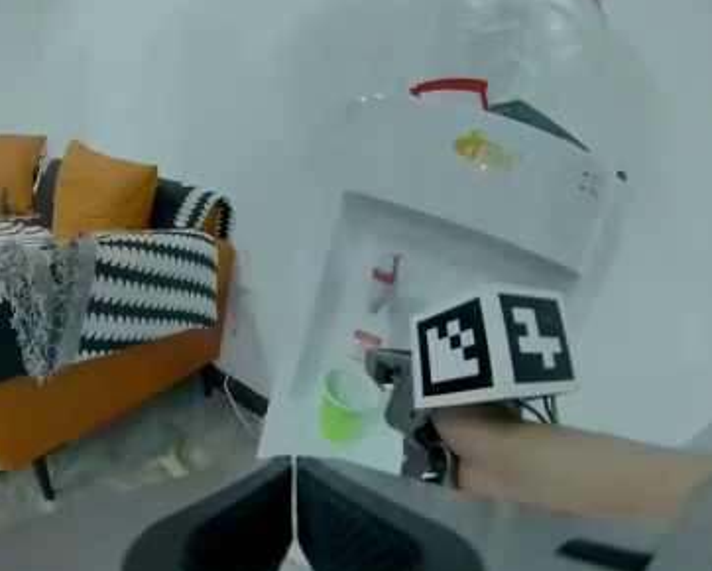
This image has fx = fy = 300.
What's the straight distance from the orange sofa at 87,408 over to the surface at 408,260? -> That's roughly 674 millimetres.
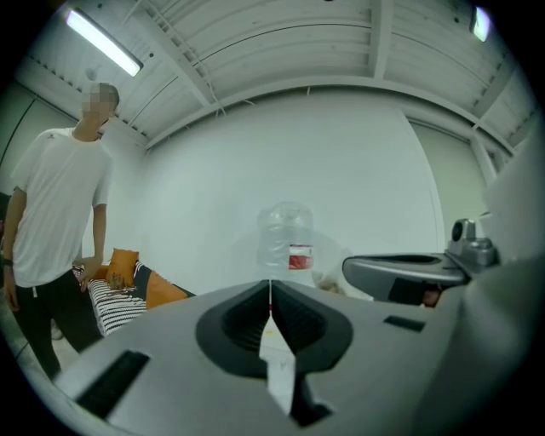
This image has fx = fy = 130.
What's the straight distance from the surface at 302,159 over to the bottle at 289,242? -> That's roughly 674 millimetres.
